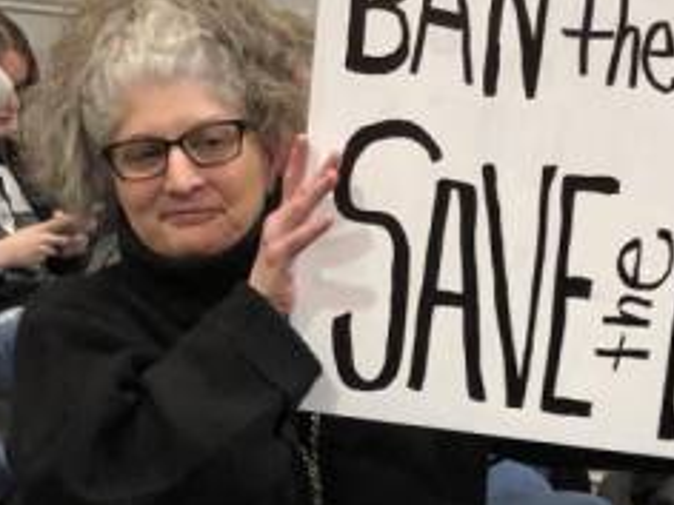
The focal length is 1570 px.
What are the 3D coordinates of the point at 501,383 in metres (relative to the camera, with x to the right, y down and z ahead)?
(0.15, 0.12, 1.41)

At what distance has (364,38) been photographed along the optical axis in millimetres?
1375

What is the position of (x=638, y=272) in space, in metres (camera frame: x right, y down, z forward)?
(0.27, 0.02, 1.39)

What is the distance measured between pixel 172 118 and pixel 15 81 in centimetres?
256

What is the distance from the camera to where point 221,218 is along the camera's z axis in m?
1.51

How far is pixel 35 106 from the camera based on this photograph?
1639 mm

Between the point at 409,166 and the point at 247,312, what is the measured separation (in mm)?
190

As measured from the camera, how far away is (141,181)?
1508mm

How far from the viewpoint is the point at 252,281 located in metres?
1.40

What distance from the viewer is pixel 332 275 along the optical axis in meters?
1.39

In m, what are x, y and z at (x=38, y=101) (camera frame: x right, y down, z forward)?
(-0.30, -0.15, 1.64)

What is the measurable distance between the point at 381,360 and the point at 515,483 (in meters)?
0.76

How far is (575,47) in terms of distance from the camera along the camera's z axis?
1.36 meters

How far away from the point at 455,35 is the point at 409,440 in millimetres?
425

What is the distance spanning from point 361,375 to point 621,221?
270mm

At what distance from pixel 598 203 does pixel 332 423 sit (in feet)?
1.19

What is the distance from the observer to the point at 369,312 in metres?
1.40

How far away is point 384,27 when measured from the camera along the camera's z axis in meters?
1.37
